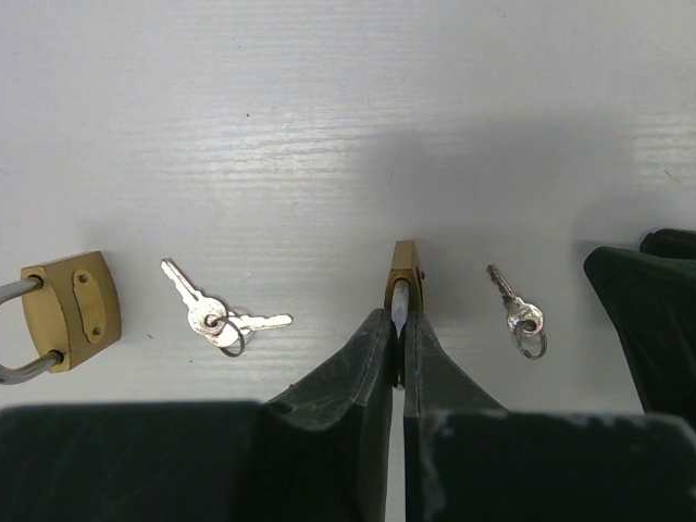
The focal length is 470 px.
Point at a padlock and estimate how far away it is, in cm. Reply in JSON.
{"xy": [67, 293], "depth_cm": 15.9}
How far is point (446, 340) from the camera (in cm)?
19.6
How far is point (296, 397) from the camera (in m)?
0.08
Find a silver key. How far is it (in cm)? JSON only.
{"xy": [206, 309], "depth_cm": 18.6}
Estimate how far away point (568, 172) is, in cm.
18.5
